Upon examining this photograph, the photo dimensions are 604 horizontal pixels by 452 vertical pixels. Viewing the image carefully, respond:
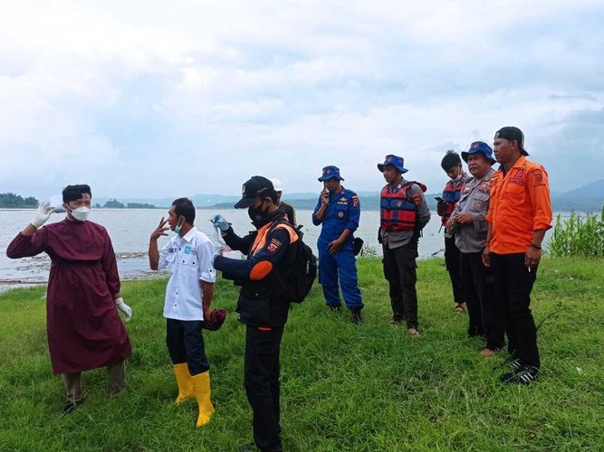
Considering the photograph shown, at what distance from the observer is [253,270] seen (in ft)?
9.28

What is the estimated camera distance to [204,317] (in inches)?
151

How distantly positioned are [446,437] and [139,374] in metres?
3.12

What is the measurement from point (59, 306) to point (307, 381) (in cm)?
228

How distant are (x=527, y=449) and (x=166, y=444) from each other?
255 centimetres

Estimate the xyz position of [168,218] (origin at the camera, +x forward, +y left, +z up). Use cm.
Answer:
(390, 113, 6)

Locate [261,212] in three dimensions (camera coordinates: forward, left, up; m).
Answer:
(3.11, 0.28, 0.09)

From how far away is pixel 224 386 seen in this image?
4.24 metres

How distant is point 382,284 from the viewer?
8164 mm

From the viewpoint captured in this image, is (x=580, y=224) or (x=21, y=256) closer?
(x=21, y=256)

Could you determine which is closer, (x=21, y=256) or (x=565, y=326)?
(x=21, y=256)

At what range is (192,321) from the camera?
3.74 meters

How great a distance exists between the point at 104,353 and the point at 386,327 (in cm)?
288

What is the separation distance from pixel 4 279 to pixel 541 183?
17544 millimetres

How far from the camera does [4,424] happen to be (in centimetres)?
386

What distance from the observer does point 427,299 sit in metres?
6.84

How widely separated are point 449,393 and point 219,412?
1895mm

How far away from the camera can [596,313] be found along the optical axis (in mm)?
5416

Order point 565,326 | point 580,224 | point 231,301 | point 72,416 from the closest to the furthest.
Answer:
point 72,416
point 565,326
point 231,301
point 580,224

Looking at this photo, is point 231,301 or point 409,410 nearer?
point 409,410

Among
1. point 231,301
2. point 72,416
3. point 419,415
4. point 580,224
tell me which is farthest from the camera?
point 580,224

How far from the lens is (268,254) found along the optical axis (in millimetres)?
2852

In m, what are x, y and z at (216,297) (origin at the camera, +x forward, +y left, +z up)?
(7.33, 1.36, -1.15)
